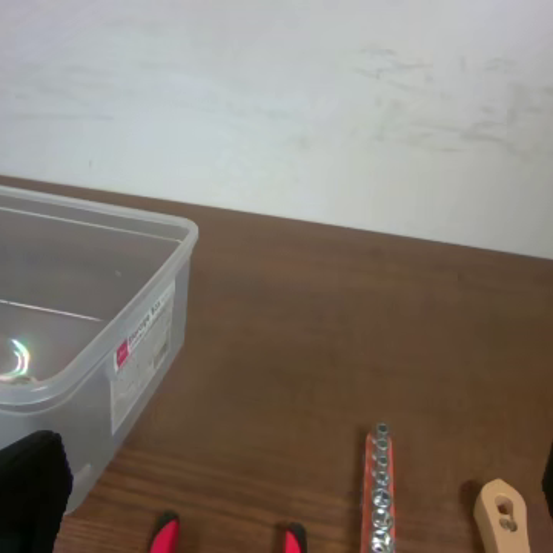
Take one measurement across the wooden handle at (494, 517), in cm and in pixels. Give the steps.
Physical size ≈ 2.7 cm
Edge pixels: (475, 519), (526, 514)
Size in pixels = sqrt((526 - 475)^2 + (519 - 514)^2) = 51 px
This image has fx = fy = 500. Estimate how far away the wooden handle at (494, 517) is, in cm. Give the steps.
Depth = focal length * physical size / size in pixels = 500 * 2.7 / 51 = 26.5 cm
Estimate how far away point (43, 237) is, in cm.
36.7
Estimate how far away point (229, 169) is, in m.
0.617
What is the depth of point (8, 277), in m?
0.395
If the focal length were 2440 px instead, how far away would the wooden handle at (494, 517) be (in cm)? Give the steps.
Depth = focal length * physical size / size in pixels = 2440 * 2.7 / 51 = 129.2 cm
